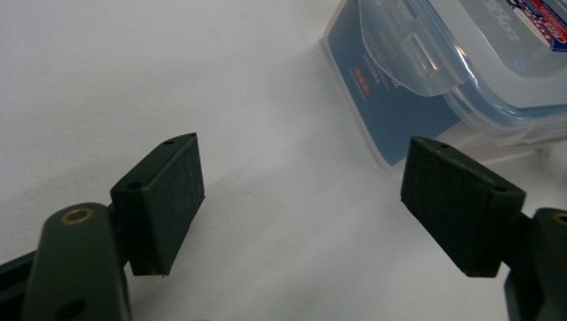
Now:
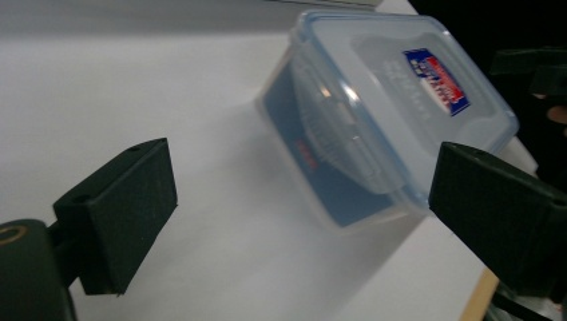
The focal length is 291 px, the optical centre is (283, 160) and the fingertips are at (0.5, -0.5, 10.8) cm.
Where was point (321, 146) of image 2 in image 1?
[378, 63]
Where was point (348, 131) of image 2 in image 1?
[405, 31]
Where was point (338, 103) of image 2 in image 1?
[398, 3]
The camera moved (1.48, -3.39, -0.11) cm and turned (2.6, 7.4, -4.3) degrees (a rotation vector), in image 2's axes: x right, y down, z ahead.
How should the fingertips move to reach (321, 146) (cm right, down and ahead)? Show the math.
Match in image 1: (378, 63)
Lens distortion: small
With the camera's turn undone = (378, 63) rotated by (-2.6, -7.4, 4.3) degrees = (343, 86)
Disparity in y = 86 - 146 = -60 px
Pixels from centre = 86 - 160 = -74 px
Depth = (focal length * move down - pixels from centre * move ahead) / disparity = (291 * (-3.39) - (-74) * (-0.11)) / (-60) = (-986.49 - 8.14) / (-60) = -994.63 / (-60) = 16.6 cm
Right of the camera = (x - centre x) * depth / focal length = (321 - 283) * 16.6 / 291 = 2.2 cm
Down from the camera = (y - centre y) * depth / focal length = (146 - 160) * 16.6 / 291 = -0.8 cm
Offset = (right, down, depth) - fingertips = (2.2, -0.8, 16.6) - (0.5, -0.5, 10.8) = (1.7, -0.3, 5.8) cm
Between the fingers? no
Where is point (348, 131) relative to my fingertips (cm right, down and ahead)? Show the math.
Match in image 1: (405, 31)
Lens distortion: small
With the camera's turn undone = (405, 31) rotated by (-2.6, -7.4, 4.3) degrees = (369, 59)
Disparity in y = 59 - 131 = -72 px
Pixels from centre = 59 - 160 = -101 px
Depth = (focal length * move down - pixels from centre * move ahead) / disparity = (291 * (-3.39) - (-101) * (-0.11)) / (-72) = (-986.49 - 11.11) / (-72) = -997.6 / (-72) = 13.9 cm
Right of the camera = (x - centre x) * depth / focal length = (348 - 283) * 13.9 / 291 = 3.1 cm
Down from the camera = (y - centre y) * depth / focal length = (131 - 160) * 13.9 / 291 = -1.4 cm
Offset = (right, down, depth) - fingertips = (3.1, -1.4, 13.9) - (0.5, -0.5, 10.8) = (2.6, -0.9, 3.1) cm
Between the fingers? no
